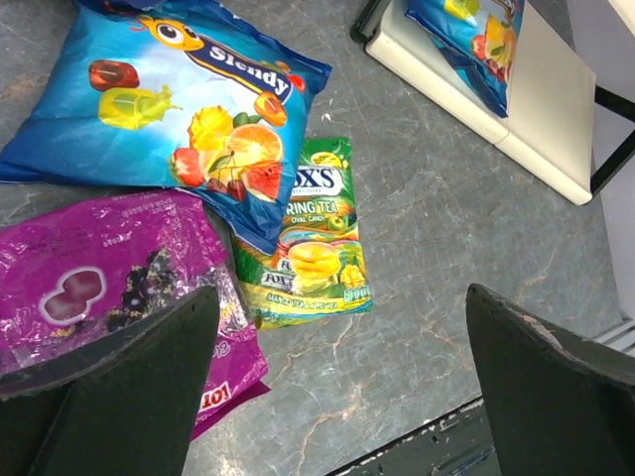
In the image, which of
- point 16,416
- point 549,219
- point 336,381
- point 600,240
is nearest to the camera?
point 16,416

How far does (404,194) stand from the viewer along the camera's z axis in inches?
18.54

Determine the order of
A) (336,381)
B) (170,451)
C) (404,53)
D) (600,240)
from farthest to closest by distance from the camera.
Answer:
(600,240), (404,53), (336,381), (170,451)

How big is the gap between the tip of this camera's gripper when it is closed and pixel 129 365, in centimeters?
7.6

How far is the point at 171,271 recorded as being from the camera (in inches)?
11.13

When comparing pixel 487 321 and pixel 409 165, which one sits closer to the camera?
pixel 487 321

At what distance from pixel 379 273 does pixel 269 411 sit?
0.558 ft

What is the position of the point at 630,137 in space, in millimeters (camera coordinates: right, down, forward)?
(489, -157, 634)

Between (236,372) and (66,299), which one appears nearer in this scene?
(66,299)

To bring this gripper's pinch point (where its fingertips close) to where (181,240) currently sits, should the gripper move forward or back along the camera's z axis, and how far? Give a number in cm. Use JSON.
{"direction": "forward", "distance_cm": 14.0}

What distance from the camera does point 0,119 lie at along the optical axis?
0.287 meters

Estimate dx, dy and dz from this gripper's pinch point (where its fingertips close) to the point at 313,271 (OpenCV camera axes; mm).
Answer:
(-11, 9, 211)

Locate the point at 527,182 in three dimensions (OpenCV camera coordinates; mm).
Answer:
(309, -81, 610)

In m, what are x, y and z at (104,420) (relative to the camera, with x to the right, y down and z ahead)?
(-0.039, 0.034, 0.081)

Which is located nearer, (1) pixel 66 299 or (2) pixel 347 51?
(1) pixel 66 299

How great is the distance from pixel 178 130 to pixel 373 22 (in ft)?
0.851

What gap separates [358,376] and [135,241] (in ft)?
0.798

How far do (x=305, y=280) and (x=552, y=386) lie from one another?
27.8 cm

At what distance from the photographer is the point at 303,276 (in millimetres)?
355

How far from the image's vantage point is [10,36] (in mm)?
295

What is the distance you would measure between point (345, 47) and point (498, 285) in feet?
1.139

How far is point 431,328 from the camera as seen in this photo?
1.541 feet

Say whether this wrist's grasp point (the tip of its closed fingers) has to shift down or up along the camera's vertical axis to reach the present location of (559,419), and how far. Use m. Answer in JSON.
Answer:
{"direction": "down", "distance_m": 0.017}

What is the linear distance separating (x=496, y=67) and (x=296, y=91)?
0.273 meters

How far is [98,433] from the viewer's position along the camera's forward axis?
0.259 feet

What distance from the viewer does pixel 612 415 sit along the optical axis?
0.210 ft

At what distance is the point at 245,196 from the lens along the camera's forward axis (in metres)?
0.328
